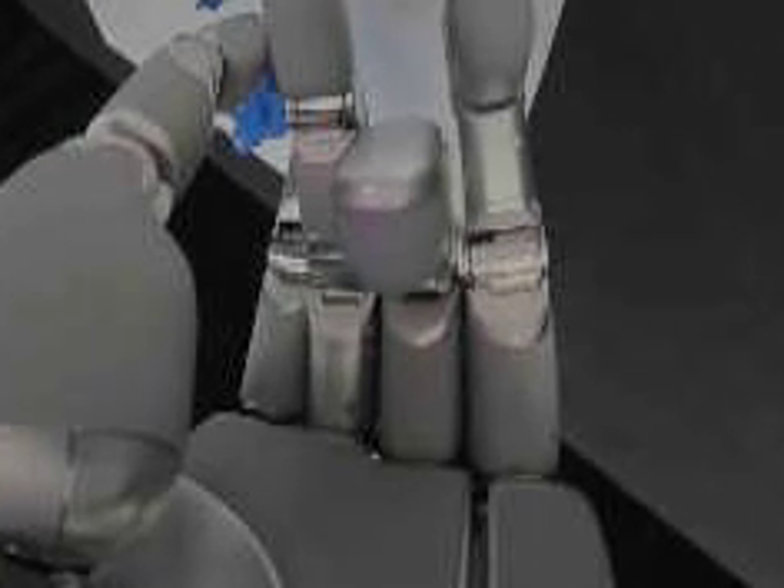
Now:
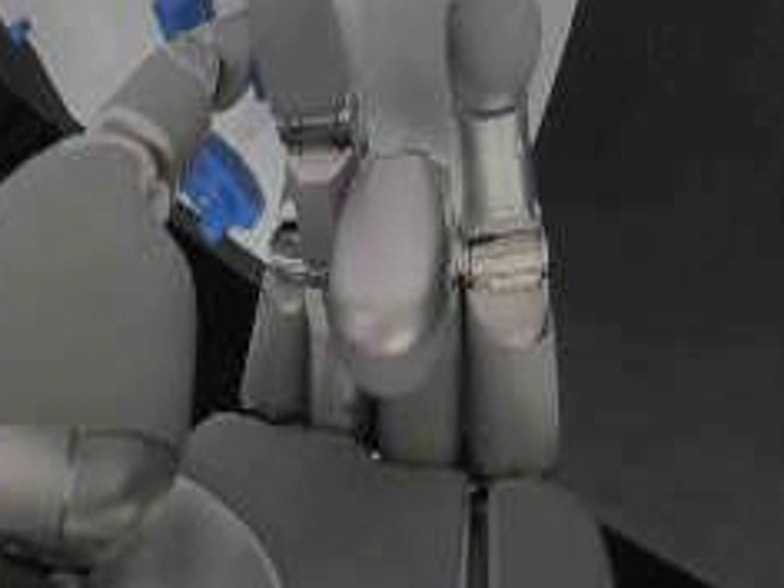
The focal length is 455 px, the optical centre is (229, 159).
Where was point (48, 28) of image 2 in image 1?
out of view
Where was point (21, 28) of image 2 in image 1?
out of view
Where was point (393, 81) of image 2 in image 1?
out of view
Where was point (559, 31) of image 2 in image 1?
out of view
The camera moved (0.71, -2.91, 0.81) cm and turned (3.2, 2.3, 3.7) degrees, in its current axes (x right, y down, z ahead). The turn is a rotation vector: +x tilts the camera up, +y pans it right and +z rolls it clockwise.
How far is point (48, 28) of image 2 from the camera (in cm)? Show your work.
In image 1: out of view, so can't triangulate
Estimated depth ≈ 28.7 cm
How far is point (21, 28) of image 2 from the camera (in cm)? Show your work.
In image 1: out of view, so can't triangulate
Estimated depth ≈ 29.1 cm
